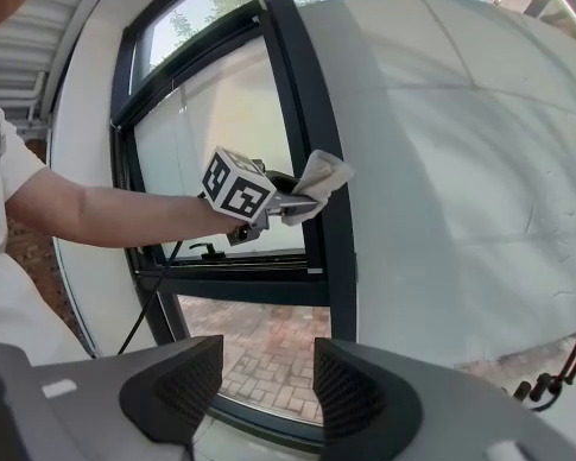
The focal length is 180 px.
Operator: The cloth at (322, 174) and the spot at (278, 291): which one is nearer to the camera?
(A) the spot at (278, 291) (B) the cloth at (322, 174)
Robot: B
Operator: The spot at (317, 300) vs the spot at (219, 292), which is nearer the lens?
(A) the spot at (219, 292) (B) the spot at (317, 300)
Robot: B
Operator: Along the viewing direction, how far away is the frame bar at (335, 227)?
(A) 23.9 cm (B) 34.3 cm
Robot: B
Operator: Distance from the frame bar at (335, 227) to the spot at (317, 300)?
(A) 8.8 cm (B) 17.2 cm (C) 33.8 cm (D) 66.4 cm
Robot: B
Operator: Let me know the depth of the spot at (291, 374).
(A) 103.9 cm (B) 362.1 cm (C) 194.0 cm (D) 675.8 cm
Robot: A
